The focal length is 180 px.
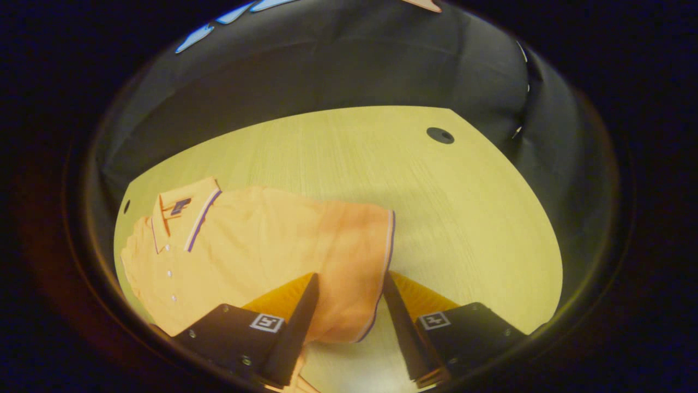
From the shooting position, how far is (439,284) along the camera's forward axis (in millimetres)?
130

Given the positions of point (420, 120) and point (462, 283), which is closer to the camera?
point (462, 283)

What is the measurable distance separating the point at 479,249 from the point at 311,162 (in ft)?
0.78

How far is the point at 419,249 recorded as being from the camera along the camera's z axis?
0.15 m

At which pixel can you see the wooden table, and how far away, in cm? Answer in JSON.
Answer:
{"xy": [382, 158], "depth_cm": 22.7}

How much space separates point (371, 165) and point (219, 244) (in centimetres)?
21.4

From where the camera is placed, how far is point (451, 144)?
0.25m

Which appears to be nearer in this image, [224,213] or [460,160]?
[224,213]

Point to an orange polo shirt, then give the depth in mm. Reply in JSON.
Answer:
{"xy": [256, 251], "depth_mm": 151}

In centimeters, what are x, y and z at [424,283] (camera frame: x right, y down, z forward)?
(6.7, 8.4, 13.2)

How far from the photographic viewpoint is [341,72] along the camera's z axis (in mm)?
270

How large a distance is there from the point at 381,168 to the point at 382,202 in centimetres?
5.7

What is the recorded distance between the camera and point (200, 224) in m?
0.16

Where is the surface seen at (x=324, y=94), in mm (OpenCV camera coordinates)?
(-55, -259, 310)

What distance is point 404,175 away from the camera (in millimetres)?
208

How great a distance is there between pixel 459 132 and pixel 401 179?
0.22 meters

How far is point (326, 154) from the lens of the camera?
0.23 m

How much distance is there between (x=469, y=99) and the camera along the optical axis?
1.067 ft

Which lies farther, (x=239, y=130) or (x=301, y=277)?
(x=239, y=130)
